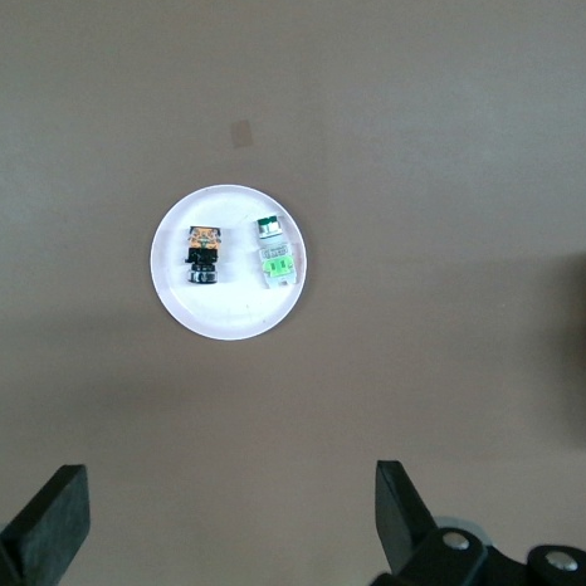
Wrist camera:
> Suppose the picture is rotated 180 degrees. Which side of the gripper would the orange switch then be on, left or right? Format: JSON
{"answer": "right"}
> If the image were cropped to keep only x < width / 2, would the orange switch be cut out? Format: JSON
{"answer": "no"}
